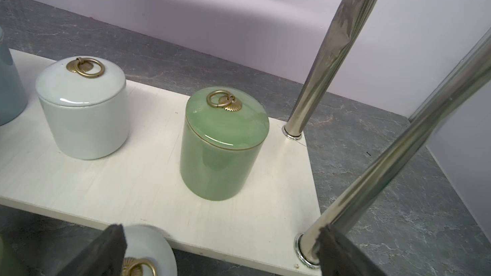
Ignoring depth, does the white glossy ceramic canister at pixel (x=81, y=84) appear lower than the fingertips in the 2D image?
No.
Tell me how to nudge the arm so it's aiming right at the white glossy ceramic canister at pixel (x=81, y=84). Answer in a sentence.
Shift 12.4 cm left and 1.8 cm up.
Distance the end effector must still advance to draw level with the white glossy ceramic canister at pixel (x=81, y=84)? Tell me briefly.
12.7 cm in the pointing direction.
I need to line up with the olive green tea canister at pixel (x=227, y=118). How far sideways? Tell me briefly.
About 0.6 cm right.
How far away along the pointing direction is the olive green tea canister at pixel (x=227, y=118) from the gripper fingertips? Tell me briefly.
11.1 cm.
